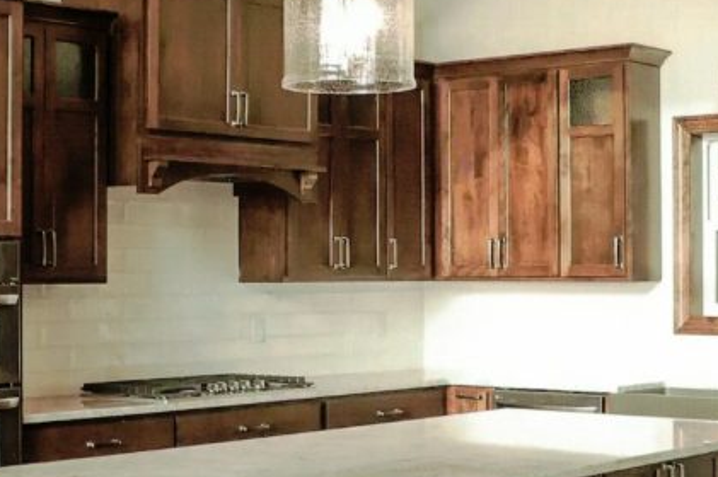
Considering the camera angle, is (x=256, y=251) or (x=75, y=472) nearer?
(x=75, y=472)

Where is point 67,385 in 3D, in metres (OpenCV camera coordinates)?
(-1.25, 0.63, 6.54)

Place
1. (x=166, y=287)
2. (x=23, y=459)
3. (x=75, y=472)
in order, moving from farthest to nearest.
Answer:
(x=166, y=287) > (x=23, y=459) > (x=75, y=472)

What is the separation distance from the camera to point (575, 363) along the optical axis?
25.8 feet

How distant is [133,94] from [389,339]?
262 cm

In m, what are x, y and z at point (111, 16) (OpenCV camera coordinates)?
(-1.00, -0.90, 6.22)

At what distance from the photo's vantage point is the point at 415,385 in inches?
290

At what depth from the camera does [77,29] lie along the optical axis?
6154 millimetres

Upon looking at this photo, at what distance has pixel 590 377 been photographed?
25.3 ft

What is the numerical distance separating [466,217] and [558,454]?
3.42 metres

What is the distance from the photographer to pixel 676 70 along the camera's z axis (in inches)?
296

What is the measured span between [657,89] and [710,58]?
0.97 ft

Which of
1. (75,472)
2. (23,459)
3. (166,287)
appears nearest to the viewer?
(75,472)

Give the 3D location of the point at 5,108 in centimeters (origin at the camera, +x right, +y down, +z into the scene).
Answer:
(-128, -47, 557)

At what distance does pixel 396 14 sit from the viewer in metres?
3.77

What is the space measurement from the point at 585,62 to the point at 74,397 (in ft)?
9.66

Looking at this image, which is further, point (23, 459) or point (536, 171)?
point (536, 171)

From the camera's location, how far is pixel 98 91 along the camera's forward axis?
6213mm

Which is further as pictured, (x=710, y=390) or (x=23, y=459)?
(x=710, y=390)

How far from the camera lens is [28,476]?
3923 millimetres

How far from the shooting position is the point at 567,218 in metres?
7.48

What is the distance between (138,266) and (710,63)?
2911 millimetres

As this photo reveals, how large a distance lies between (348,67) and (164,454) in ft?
4.44
